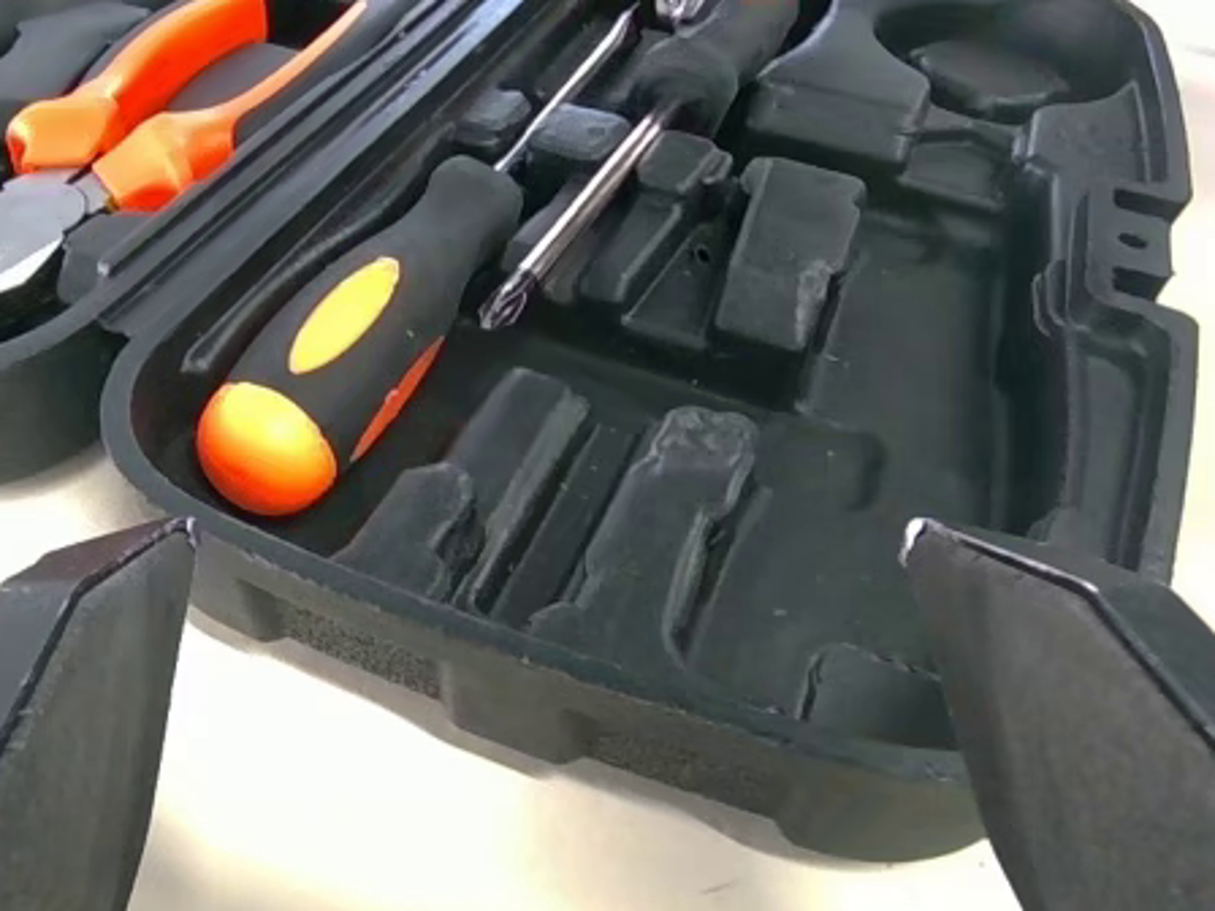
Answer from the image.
<question>the black-and-orange screwdriver handle at pixel (326,375), width
[1] 23 mm
[2] 7 mm
[3] 13 mm
[4] 4 mm</question>
<answer>[1]</answer>
<question>What distance separates the black-and-orange screwdriver handle at pixel (326,375) from the camera?
[1] 160 mm
[2] 81 mm</question>
<answer>[1]</answer>
